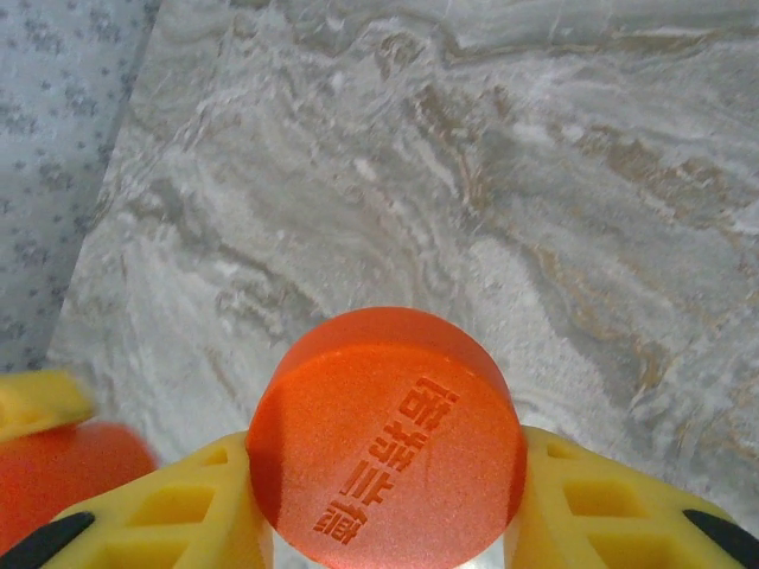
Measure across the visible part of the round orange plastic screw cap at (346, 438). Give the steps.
Real size ~ 4.8 cm
Edges: (247, 438), (522, 438)
Size in the image = 522 - 247 = 275 px
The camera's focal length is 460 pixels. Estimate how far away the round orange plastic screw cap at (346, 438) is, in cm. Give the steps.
Depth = focal length * real size / size in the image = 460 * 4.8 / 275 = 8.0 cm
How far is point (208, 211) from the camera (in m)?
0.55
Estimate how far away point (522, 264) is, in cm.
36.4
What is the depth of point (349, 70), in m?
0.48
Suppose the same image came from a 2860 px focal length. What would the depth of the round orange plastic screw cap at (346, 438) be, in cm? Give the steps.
Depth = focal length * real size / size in the image = 2860 * 4.8 / 275 = 49.9 cm
